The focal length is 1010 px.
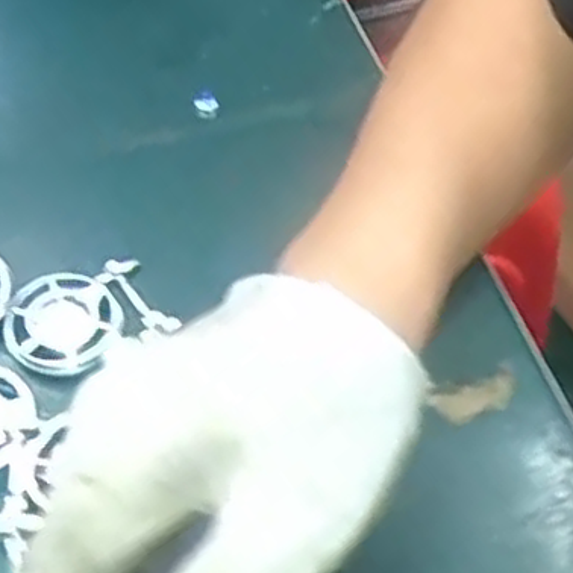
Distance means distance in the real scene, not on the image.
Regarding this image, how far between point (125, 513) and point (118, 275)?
0.519 feet

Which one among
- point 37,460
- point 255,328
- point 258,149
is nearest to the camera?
point 255,328

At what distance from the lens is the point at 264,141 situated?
42.2 cm

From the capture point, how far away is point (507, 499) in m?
0.329

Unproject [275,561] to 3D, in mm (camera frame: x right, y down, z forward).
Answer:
(-3, 63, 232)

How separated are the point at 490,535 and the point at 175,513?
0.129 meters

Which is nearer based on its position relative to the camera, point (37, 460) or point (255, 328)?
point (255, 328)

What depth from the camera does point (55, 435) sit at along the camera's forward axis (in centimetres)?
33.1

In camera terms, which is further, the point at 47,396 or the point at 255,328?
the point at 47,396

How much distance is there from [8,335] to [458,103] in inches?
7.13

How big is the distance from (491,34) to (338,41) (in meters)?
0.086

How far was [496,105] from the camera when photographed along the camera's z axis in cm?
36.7

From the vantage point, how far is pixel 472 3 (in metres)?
0.405

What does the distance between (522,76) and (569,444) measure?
0.450 ft

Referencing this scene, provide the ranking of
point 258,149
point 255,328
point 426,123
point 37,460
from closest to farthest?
point 255,328 < point 37,460 < point 426,123 < point 258,149

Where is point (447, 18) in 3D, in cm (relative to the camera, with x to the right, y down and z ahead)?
(6.4, -10.6, 40.4)

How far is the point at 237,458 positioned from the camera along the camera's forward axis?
0.237m

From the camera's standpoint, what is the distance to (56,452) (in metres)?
0.328

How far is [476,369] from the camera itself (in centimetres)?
35.6

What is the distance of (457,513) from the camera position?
0.324m

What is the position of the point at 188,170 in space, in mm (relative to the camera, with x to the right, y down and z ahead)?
(-40, -47, 414)

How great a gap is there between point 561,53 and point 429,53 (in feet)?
0.164

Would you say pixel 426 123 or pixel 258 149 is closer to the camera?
pixel 426 123
